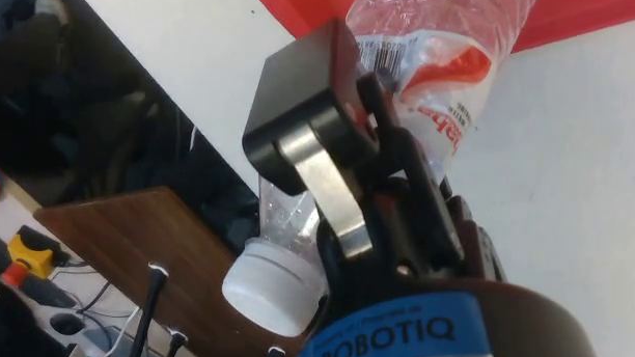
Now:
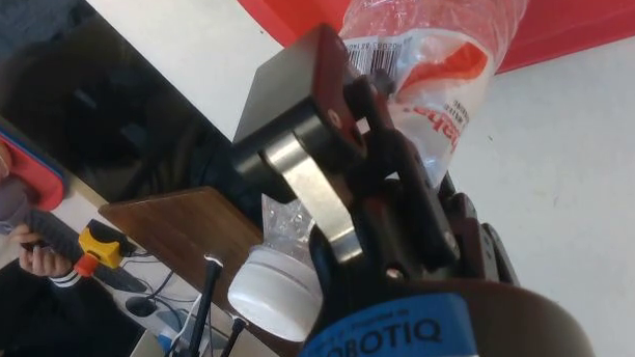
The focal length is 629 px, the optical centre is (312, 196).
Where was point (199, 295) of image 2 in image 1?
[135, 309]
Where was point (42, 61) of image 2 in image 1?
out of view
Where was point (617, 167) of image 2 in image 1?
[600, 159]
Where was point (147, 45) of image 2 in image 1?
[124, 24]
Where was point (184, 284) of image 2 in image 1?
[120, 298]
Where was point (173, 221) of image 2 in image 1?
[119, 226]
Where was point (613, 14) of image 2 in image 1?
out of view
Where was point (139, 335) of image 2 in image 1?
[66, 353]
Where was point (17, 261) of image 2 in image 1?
out of view
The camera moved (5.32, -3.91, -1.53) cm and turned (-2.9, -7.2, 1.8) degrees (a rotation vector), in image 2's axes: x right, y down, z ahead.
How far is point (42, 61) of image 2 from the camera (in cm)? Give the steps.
Match in image 1: out of view, so can't triangulate
Depth ≈ 167.6 cm
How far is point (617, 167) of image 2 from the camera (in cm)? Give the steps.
Match in image 1: (600, 159)
Lens distortion: small
Without the rotation = (600, 159) rotated by (2.9, 7.2, -1.8) degrees = (702, 112)
Parallax in x = 702 - 617 = 85 px
Pixels from centre = 702 - 312 = 390 px
Depth = (focal length × move right - pixels from centre × move ahead) / parallax = (629 × 5.32 - 390 × (-1.53)) / 85 = (3346.28 - (-596.7)) / 85 = 3942.98 / 85 = 46.4 cm
